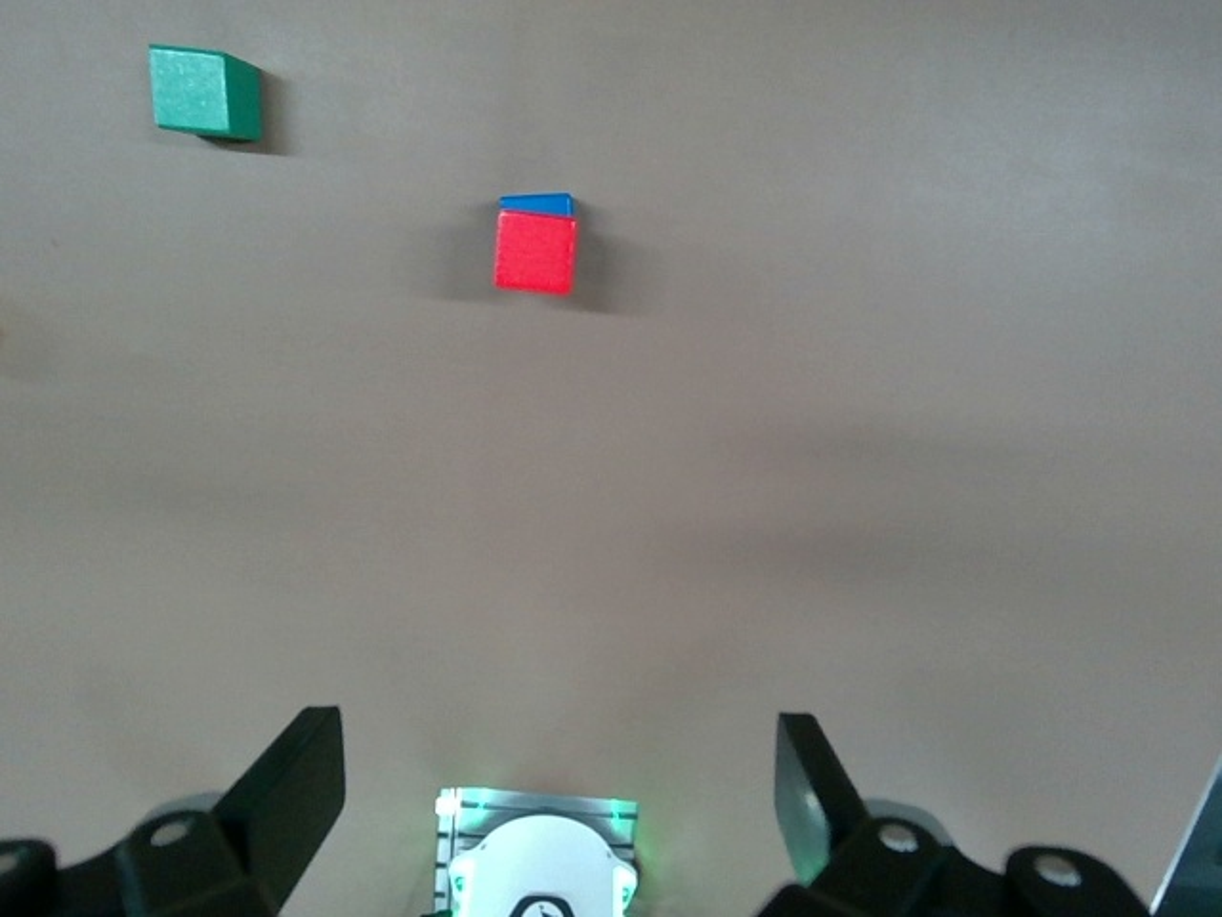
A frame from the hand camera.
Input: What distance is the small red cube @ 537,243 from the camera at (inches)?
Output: 19.0 in.
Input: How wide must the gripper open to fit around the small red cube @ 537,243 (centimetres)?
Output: 5.0 cm.
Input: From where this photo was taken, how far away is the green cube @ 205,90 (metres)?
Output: 0.480 m.
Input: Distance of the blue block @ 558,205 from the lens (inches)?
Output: 20.1 in.
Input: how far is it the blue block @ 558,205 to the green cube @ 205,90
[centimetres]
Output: 24.1 cm.
